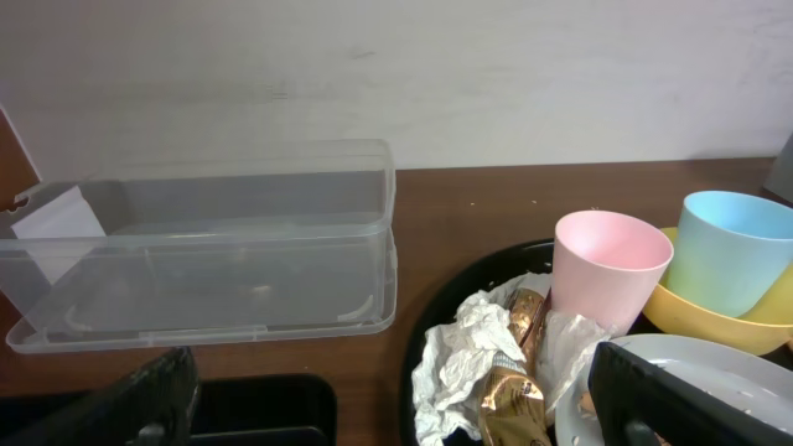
<question>Where would you grab the yellow bowl near (719, 327), its left or right side, to pull it in toward the middle of the image?</question>
<answer>left</answer>
<question>Going to the blue cup near (737, 249) and then back again, does the gripper move leftward first, in the camera's view?</question>
<answer>no</answer>
<question>Which side edge of the image, left or right, would the yellow bowl near (719, 327) reach first if pushed sideways along the shortest route out?</question>
<answer>right</answer>
<question>In the camera view, is neither 'the gripper is left of the blue cup near (737, 249)' nor 'the blue cup near (737, 249) is right of the gripper' false?</question>
<answer>yes</answer>
